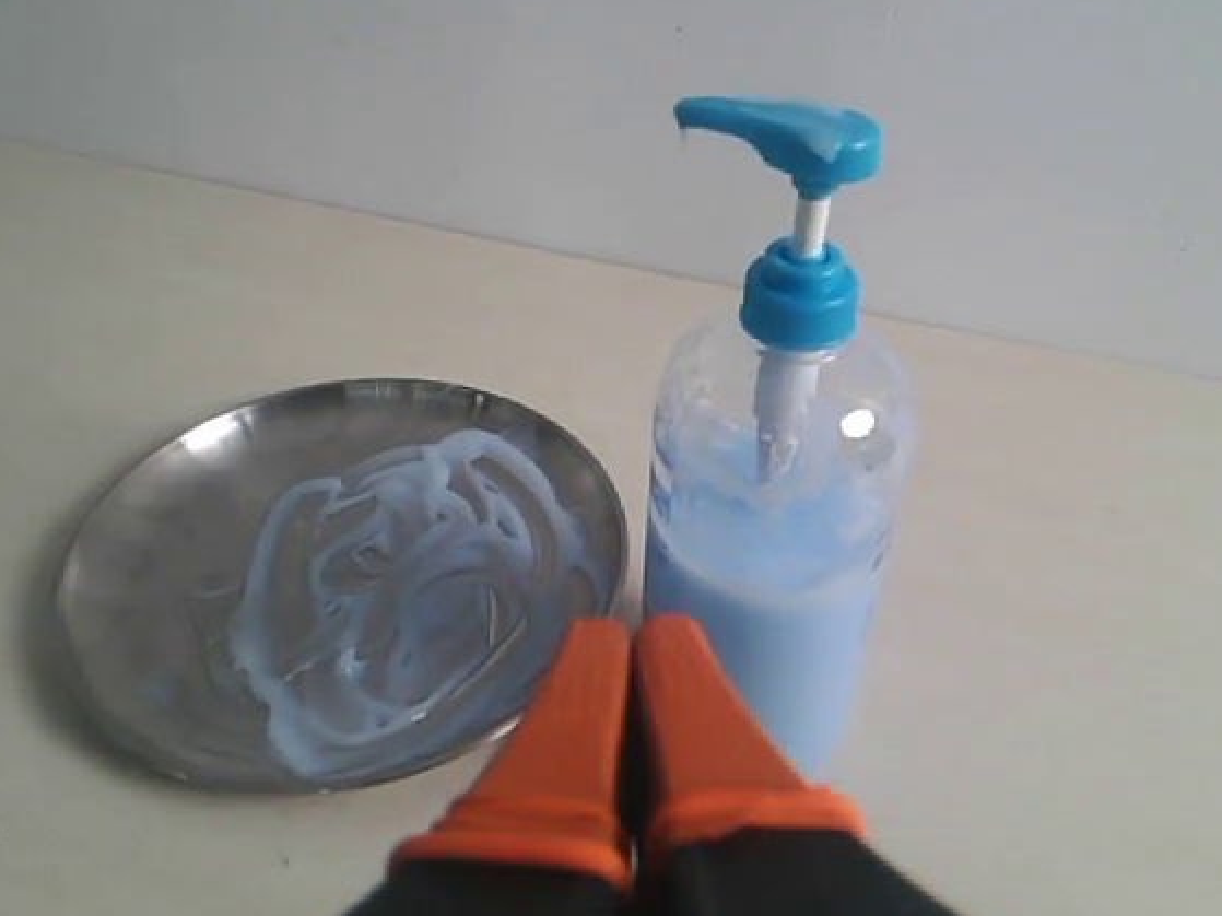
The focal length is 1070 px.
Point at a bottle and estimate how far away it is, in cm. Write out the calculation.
Location: (783, 409)
Opposite edges: (653, 428), (911, 446)
Size in pixels = √((911 - 653)² + (446 - 428)²) = 259 px
Actual size ≈ 8.4 cm
Depth = focal length · actual size / size in pixels = 1070 · 8.4 / 259 = 34.7 cm
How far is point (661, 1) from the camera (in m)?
0.62
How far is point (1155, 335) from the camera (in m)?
0.64
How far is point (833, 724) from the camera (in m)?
0.42
